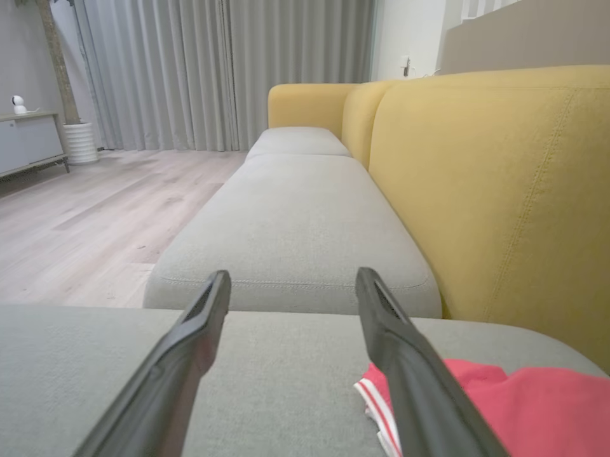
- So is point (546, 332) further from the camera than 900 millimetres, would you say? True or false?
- false
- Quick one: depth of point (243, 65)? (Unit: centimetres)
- 324.7 centimetres
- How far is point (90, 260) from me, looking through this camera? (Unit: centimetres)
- 123.5 centimetres
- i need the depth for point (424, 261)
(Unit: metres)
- 0.620 metres
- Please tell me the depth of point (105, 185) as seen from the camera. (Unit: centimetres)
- 222.6 centimetres
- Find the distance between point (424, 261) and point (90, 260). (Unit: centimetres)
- 127.9 centimetres
